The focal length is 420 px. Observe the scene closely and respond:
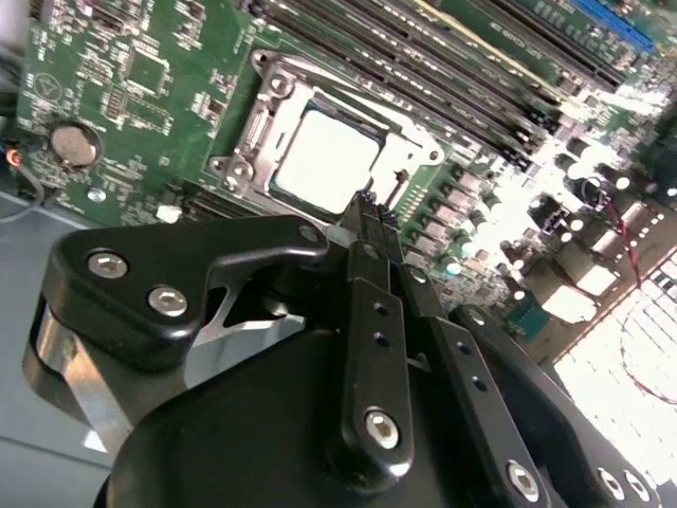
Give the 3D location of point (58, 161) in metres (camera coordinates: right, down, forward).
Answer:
(-0.142, -0.046, 0.213)

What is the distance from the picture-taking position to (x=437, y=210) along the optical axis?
0.725ft

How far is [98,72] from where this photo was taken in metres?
0.192

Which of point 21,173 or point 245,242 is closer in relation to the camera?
point 245,242

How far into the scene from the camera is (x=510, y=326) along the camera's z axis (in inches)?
10.46

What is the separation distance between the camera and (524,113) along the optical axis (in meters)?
0.196

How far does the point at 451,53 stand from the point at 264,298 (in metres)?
0.144

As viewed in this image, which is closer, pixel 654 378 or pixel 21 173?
pixel 654 378

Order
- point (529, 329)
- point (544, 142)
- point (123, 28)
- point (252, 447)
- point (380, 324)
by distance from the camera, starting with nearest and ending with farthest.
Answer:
1. point (252, 447)
2. point (380, 324)
3. point (123, 28)
4. point (544, 142)
5. point (529, 329)

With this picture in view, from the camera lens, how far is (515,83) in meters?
0.191

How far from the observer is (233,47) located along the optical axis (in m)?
0.187

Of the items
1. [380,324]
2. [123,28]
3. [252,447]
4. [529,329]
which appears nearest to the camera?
[252,447]

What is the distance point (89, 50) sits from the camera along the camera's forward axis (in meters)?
0.187

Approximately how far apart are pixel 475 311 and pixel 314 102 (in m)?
0.125

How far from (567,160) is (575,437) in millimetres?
166

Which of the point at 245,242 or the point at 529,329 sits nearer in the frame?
the point at 245,242

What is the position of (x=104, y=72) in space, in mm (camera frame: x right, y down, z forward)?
(-107, -83, 192)

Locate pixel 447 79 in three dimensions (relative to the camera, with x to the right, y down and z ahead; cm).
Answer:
(5.1, -7.9, 19.1)

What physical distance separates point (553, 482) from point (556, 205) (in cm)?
17.3

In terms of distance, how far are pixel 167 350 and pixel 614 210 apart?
231mm

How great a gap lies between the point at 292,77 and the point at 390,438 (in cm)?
16.6

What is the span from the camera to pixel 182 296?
73mm

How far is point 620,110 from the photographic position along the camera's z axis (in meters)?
0.200
